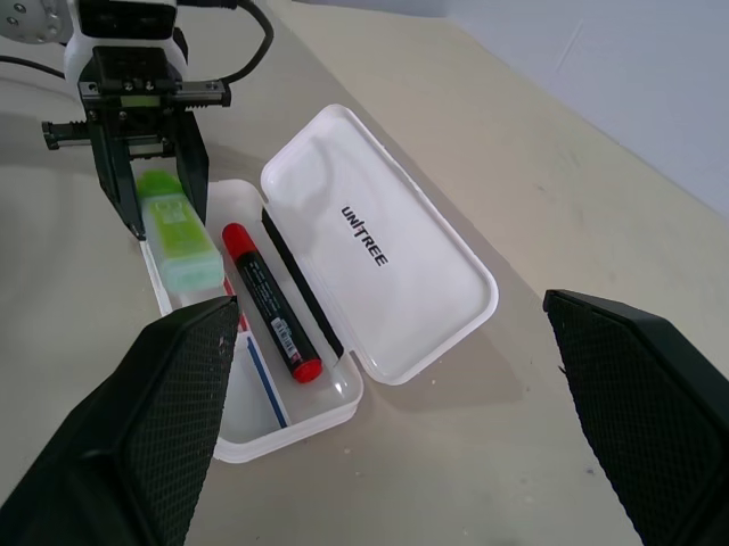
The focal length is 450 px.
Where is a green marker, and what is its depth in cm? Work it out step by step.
Pixel: (188, 261)
Edge pixels: (148, 241), (201, 222)
Size in the image = √((201 − 148)² + (241 − 222)²) = 56 px
Real size ≈ 2.8 cm
Depth = focal length × real size ÷ size in the image = 450 × 2.8 ÷ 56 = 22.5 cm
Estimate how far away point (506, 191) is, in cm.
49.1
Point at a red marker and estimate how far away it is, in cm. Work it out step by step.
Pixel: (300, 355)
Edge pixels: (258, 309), (283, 295)
Size in the image = √((283 − 258)² + (309 − 295)²) = 29 px
Real size ≈ 1.7 cm
Depth = focal length × real size ÷ size in the image = 450 × 1.7 ÷ 29 = 26.4 cm
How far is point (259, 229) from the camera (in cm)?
33.4
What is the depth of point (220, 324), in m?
0.090
